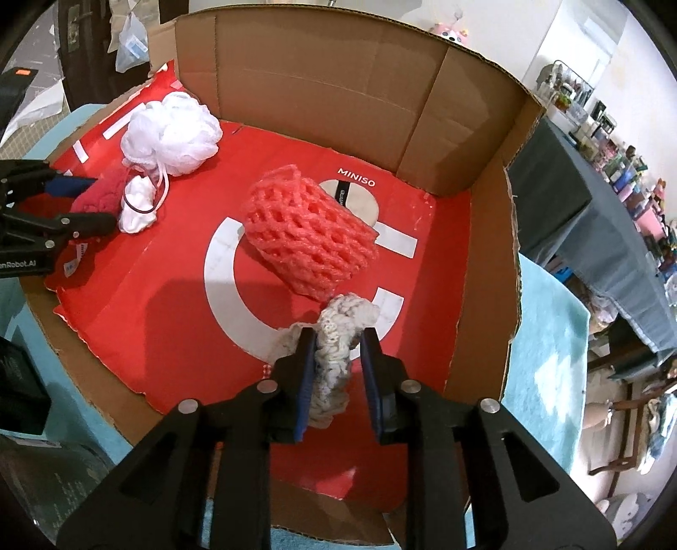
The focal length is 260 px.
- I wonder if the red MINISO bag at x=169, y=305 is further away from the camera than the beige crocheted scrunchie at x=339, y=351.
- yes
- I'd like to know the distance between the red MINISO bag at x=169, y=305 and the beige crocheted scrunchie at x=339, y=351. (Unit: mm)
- about 110mm
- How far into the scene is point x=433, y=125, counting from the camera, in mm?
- about 177mm
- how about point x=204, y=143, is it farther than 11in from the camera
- no
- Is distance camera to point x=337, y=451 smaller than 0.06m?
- no
